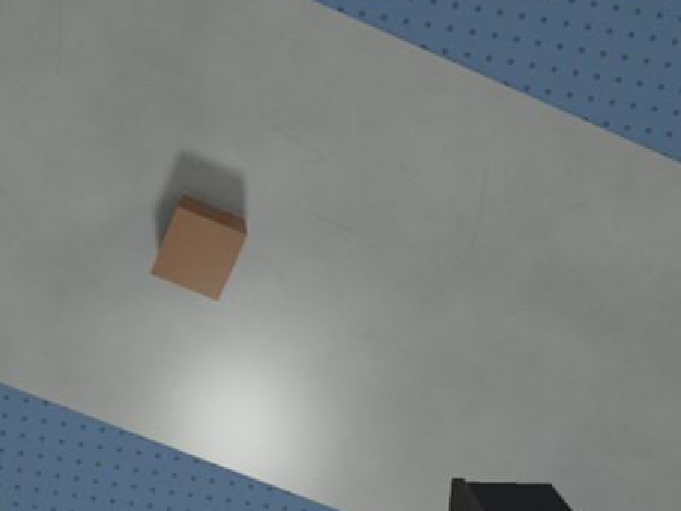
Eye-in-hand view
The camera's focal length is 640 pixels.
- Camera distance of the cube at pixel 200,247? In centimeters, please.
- 25.8 centimeters
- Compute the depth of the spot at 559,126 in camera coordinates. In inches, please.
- 11.9 inches
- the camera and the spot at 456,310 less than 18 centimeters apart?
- no
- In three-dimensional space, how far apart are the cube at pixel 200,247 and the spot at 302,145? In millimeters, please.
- 67 millimeters
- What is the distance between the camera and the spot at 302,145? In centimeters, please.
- 28.5 centimeters
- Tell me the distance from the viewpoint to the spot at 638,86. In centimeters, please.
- 30.5 centimeters
